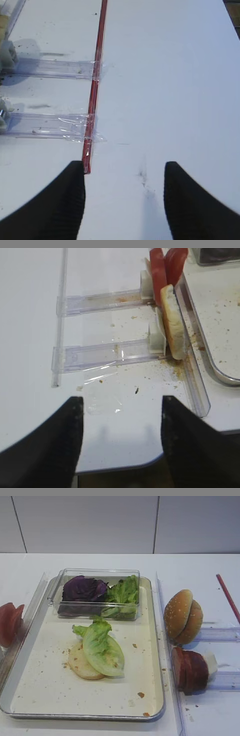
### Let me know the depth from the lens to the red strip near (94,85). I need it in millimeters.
381 mm

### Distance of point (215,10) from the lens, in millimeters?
520 mm

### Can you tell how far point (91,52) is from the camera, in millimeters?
422 mm

